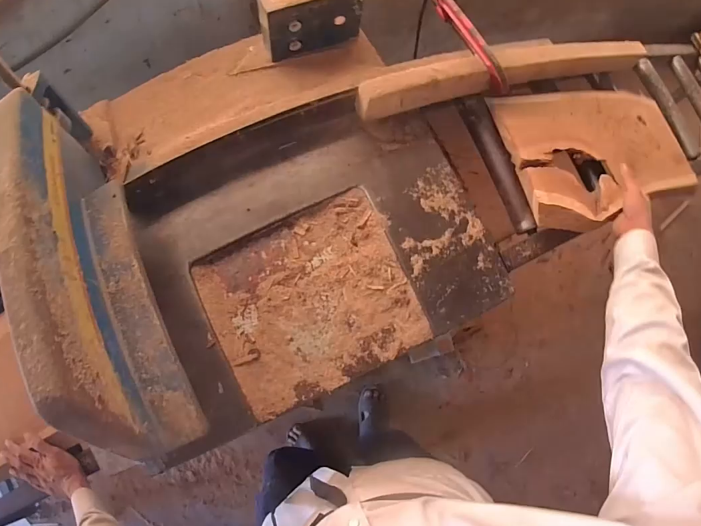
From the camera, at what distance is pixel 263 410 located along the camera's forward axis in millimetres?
584

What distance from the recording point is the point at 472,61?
632 millimetres

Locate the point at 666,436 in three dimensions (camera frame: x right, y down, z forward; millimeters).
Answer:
(266, 143, 247)

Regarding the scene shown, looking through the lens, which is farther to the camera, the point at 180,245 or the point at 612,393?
the point at 180,245

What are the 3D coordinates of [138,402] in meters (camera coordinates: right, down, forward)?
(-0.267, 0.162, 0.437)

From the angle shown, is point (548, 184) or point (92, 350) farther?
point (548, 184)

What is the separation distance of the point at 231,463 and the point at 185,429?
1.122 meters

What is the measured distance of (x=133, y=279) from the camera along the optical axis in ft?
1.593

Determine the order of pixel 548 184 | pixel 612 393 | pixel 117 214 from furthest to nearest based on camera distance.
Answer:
pixel 548 184, pixel 117 214, pixel 612 393

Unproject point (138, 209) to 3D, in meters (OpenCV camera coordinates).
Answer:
(-0.350, -0.093, 0.609)

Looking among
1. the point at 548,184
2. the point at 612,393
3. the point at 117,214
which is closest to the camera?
the point at 612,393

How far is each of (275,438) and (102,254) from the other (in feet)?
3.733

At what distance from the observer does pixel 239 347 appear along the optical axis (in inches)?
23.80

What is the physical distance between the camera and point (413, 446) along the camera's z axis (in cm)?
144.9

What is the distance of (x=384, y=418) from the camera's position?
1.463 meters

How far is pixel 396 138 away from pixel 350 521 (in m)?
0.598

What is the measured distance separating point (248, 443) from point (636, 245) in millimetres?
1394

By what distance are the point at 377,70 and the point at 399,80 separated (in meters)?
0.132

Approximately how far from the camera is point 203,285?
0.624 m

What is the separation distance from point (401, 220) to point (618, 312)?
1.186 feet

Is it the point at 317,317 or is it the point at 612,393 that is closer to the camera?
the point at 612,393

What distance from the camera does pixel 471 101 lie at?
0.727 meters

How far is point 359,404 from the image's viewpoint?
1.448m
